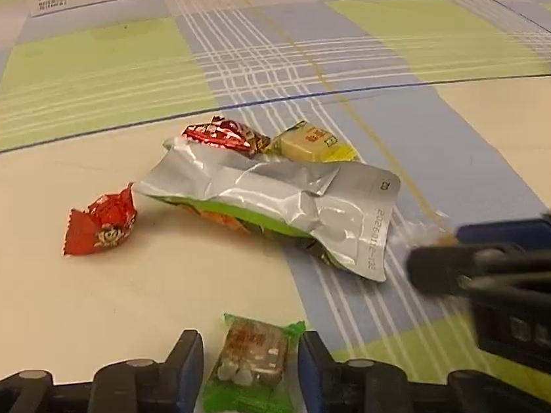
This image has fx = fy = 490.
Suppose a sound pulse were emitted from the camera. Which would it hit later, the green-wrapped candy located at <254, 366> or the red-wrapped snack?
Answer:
the red-wrapped snack
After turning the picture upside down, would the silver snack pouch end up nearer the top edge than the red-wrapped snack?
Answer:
yes
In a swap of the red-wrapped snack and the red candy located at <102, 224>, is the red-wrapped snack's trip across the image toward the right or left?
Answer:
left
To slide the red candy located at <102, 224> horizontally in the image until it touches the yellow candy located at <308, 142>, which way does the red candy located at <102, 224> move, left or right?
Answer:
right
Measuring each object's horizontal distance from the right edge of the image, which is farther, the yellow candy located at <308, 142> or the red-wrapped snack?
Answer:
the red-wrapped snack
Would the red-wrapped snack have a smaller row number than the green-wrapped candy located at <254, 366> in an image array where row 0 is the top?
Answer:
yes
